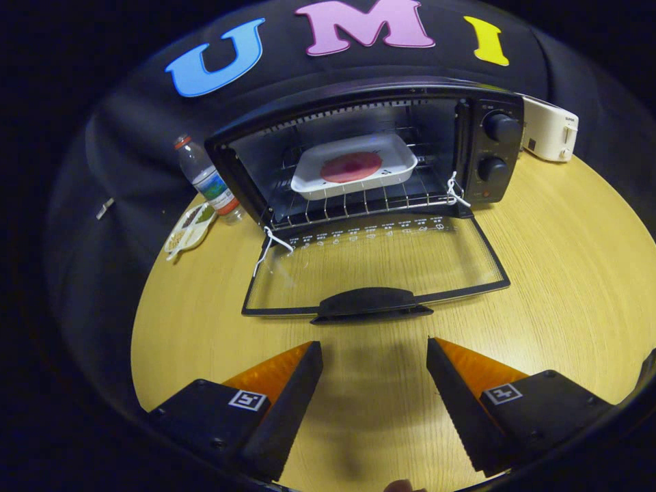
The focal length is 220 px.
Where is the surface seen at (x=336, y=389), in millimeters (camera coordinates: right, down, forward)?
(-1, 146, 156)

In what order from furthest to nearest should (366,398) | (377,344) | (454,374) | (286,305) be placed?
(286,305), (377,344), (366,398), (454,374)

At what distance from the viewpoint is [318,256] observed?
10.96 inches

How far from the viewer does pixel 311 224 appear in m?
0.281

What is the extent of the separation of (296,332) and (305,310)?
0.034 m

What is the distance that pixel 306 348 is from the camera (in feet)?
0.445

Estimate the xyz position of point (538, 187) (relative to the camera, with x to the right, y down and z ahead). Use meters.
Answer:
(0.378, -0.132, 0.250)

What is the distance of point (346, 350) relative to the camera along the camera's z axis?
18.2 cm

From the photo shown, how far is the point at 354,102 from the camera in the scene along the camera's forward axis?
5.40 inches

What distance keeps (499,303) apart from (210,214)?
0.576 m

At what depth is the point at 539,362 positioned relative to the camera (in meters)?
0.096

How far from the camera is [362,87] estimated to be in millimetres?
127

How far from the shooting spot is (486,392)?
0.164 feet

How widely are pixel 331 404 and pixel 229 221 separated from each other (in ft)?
1.288

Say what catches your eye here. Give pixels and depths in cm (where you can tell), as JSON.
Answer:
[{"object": "plastic water bottle", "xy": [207, 179]}, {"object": "wire rack", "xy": [367, 201]}, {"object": "dark handle", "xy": [371, 305], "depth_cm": 18.0}, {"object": "round wooden table", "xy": [566, 273]}, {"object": "small snack packet", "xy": [189, 229], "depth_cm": 48.6}, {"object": "white appliance", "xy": [549, 128]}]

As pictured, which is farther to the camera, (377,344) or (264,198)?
(264,198)

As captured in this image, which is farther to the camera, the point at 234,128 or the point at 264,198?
the point at 264,198

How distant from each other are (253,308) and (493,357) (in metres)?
0.247
